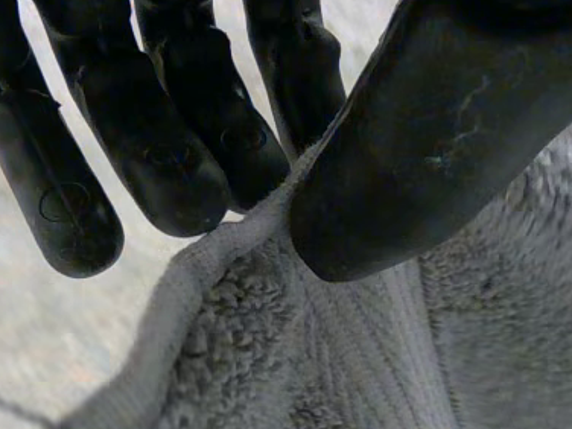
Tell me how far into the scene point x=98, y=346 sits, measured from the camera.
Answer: 618 millimetres.
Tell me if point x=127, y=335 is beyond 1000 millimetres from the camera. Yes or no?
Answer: No.
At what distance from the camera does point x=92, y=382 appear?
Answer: 610 millimetres.
